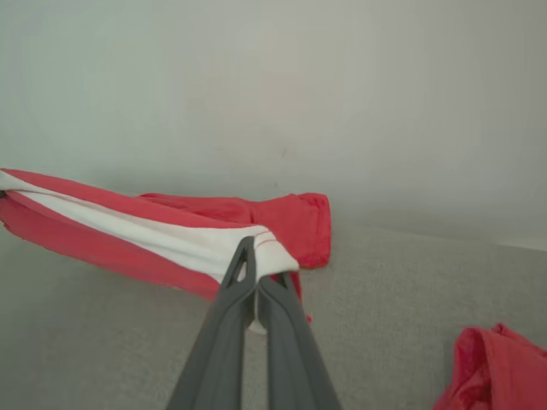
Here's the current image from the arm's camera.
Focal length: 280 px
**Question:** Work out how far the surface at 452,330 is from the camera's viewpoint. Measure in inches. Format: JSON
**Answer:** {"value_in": 9.2}

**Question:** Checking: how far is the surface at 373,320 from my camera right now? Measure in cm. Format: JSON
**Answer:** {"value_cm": 24.7}

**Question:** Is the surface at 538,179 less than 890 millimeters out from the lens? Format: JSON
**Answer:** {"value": true}

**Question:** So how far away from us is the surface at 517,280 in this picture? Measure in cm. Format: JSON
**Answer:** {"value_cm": 26.4}

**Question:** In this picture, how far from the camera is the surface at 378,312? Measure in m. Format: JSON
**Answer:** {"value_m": 0.252}

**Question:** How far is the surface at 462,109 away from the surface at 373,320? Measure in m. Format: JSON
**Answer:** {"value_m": 0.292}

